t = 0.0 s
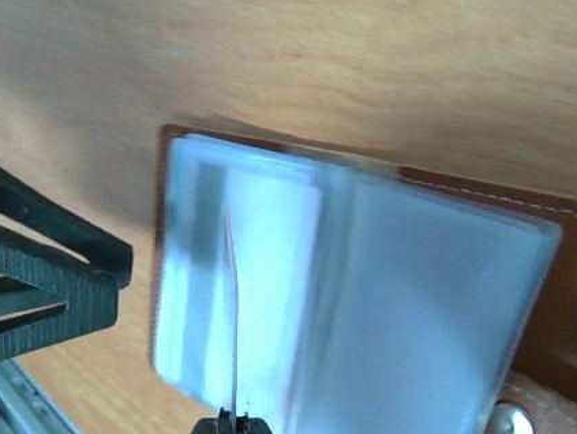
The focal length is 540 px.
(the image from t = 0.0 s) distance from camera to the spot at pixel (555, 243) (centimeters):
11.0
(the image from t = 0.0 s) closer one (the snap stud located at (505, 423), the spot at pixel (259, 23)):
snap stud located at (505, 423)
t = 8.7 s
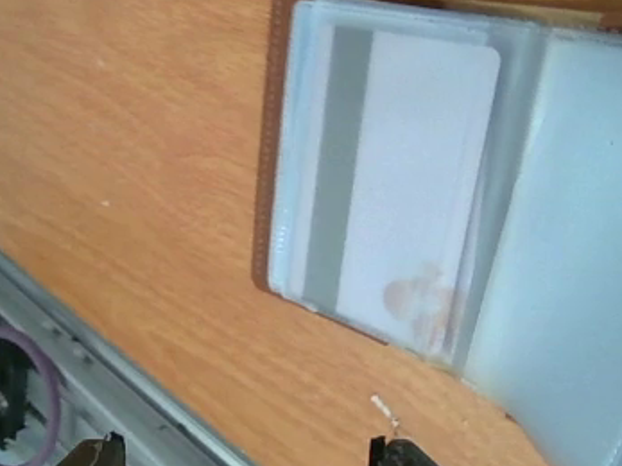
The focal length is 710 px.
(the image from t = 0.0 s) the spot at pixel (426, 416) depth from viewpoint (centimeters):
12.2
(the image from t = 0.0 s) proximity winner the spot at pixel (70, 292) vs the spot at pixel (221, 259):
spot at pixel (70, 292)
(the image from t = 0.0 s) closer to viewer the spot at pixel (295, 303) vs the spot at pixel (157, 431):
spot at pixel (295, 303)
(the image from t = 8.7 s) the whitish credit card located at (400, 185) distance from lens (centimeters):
19.8
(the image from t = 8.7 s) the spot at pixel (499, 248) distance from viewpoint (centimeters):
18.5
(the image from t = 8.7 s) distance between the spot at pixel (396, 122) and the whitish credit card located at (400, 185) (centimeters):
1.7
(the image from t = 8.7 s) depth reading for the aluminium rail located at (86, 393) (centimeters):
34.5
